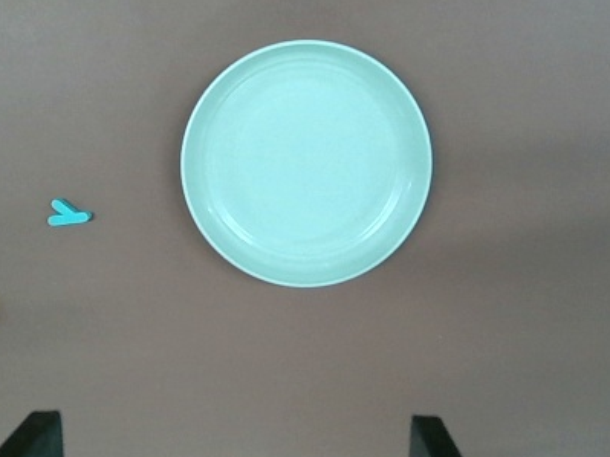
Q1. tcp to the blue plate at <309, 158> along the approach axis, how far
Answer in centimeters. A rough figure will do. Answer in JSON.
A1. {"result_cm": 33}

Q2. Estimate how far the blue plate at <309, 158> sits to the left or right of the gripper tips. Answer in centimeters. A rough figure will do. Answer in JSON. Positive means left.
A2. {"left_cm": -4}

